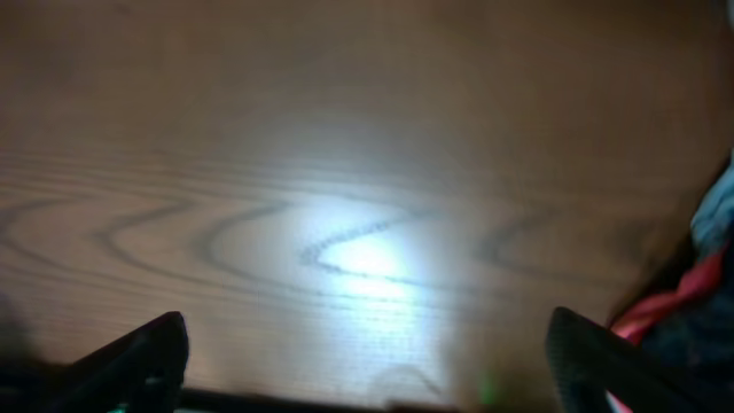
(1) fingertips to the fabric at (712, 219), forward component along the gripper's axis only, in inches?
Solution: 5.5 in
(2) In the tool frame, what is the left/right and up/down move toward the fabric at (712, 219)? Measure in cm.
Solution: 22.3 cm right, 3.6 cm down
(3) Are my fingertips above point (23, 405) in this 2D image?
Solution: yes
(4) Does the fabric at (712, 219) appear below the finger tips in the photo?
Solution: no
